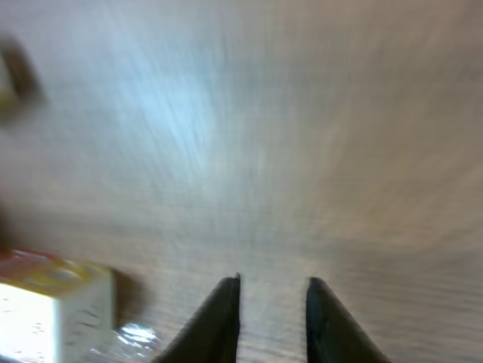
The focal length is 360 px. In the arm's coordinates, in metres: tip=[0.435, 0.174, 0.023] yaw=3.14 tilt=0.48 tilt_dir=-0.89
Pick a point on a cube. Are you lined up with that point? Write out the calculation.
Cube: at (28, 300)
Spot straight below the gripper: (300, 256)
Offset right in the picture ≈ -0.095 m
Offset up in the picture ≈ -0.018 m
Picture right, in the arm's axes = (cos(yaw), sin(yaw)) = (cos(3.14), sin(3.14)) = (-1.000, 0.002)
Picture up, in the arm's axes = (-sin(yaw), cos(yaw)) = (-0.002, -1.000)
Move = offset right × picture right + offset up × picture up = -0.095 × (-1.000, 0.002) + (-0.018) × (-0.002, -1.000) = (0.095, 0.018) m
Goal = tip + move = (0.435, 0.174) + (0.095, 0.018) = (0.530, 0.192) m
Distance to move = √(0.095² + 0.018²) = 0.097 m
Lined up (within 0.02 m)? 0.097 ≥ 0.02, so no
